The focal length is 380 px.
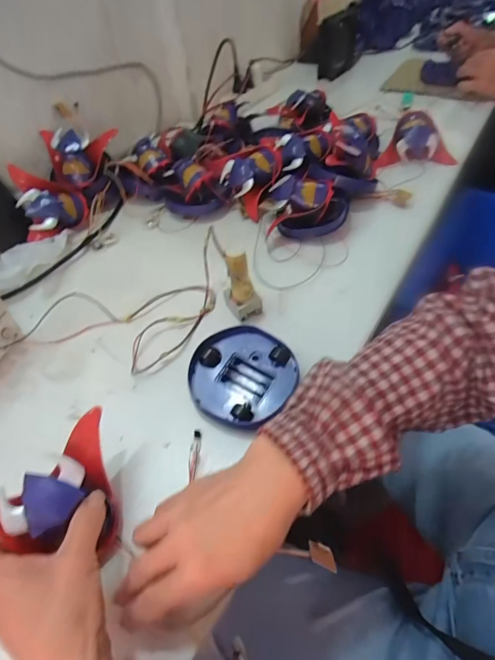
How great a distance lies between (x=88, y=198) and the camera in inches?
24.66

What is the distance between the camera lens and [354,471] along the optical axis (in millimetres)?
263

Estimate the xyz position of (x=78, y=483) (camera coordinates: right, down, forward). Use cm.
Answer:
(-13.3, 12.1, 30.1)

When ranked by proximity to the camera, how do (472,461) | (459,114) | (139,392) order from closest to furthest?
(139,392) < (472,461) < (459,114)

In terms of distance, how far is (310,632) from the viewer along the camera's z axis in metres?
0.389

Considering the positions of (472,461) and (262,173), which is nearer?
(472,461)

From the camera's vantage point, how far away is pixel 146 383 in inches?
16.31

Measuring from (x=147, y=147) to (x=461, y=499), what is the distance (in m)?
0.672

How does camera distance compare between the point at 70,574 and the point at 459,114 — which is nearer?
the point at 70,574

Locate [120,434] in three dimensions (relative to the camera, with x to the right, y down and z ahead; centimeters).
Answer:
(-12.7, 10.5, 38.4)

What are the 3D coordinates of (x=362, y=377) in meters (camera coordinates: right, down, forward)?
(0.086, 0.035, 0.284)

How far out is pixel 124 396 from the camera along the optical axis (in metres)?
0.408

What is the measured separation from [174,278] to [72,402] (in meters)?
0.208

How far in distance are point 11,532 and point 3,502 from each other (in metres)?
0.023

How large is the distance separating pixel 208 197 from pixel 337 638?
1.897 feet

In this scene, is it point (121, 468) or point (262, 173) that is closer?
point (121, 468)

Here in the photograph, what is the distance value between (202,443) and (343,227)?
14.09 inches

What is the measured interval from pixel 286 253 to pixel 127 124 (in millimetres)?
459

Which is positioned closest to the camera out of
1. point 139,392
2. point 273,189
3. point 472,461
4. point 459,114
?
point 139,392

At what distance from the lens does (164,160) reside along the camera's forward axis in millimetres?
617

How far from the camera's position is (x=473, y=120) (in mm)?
814

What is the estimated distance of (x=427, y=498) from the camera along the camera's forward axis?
487 millimetres

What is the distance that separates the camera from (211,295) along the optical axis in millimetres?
497
